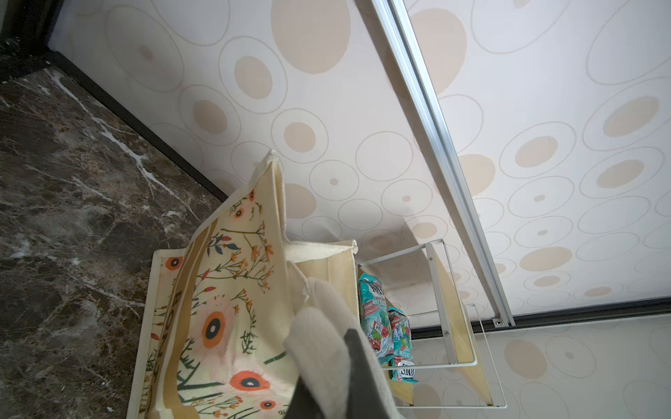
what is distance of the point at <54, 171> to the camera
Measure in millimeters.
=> 295 mm
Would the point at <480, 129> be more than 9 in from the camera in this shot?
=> yes
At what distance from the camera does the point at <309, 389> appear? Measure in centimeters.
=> 6.5 cm
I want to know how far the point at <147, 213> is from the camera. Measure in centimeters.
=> 36.7 cm
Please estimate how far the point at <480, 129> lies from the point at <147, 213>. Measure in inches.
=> 21.4 in
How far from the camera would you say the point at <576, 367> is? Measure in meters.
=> 0.670 m
